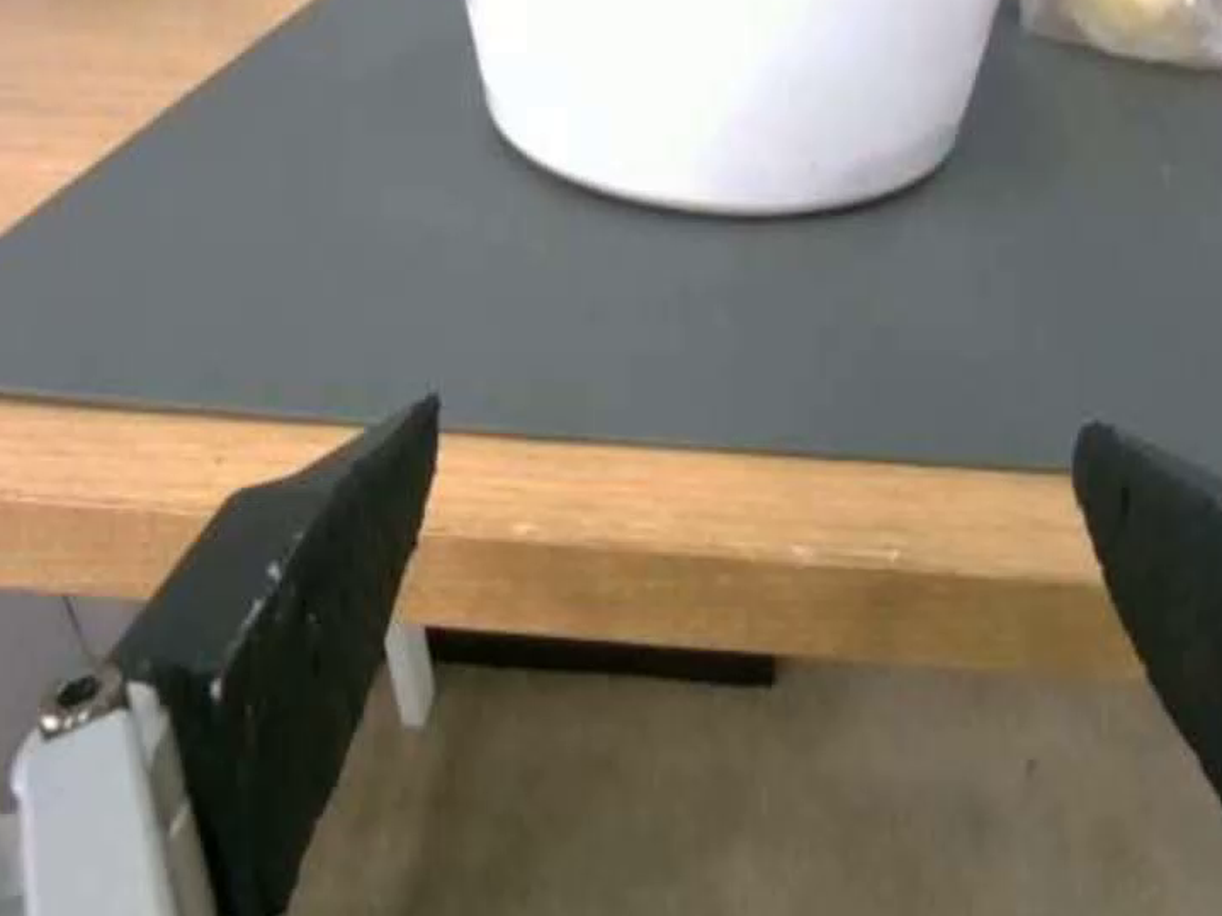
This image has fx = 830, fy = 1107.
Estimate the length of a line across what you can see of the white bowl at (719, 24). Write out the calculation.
Real size ≈ 17.0 cm
Edge pixels: (471, 24), (990, 24)
Size in pixels = 990 − 471 = 519 px
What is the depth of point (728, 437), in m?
0.191
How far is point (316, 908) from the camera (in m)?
0.949
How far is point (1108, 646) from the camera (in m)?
0.175
